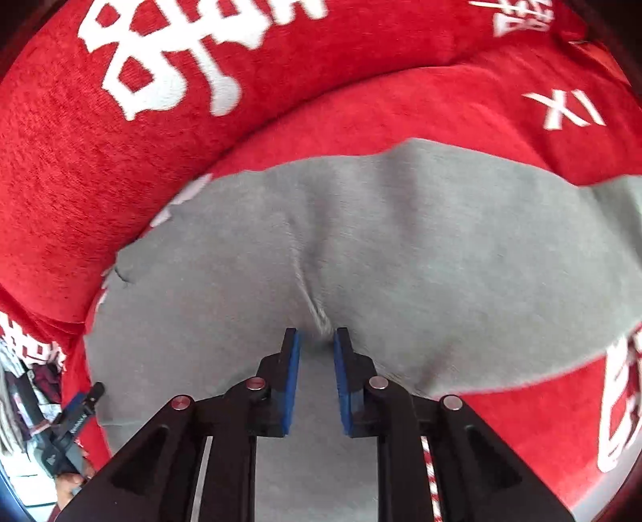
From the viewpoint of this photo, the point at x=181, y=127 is 6.0 inches away.
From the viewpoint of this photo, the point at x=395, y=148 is 5.5 inches away.
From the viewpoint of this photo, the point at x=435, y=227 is 4.7 inches away.
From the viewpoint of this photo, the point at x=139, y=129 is 5.2 inches away.
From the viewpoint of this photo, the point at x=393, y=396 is 2.8 inches away.
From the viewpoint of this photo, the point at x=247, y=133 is 8.2 inches away.
